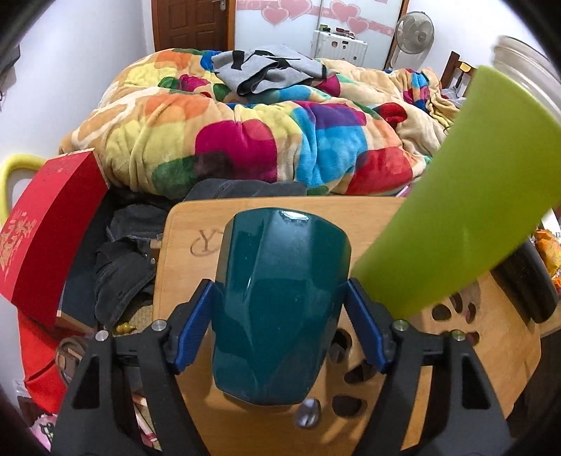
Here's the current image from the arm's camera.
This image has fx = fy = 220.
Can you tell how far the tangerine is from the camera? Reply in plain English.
I'd need a view that shows the tangerine, and this one doesn't.
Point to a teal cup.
<281, 309>
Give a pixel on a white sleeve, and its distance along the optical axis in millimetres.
There isn't a white sleeve in this view.
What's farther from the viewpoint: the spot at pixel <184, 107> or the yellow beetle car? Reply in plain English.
No yellow beetle car in view, so I can't say.
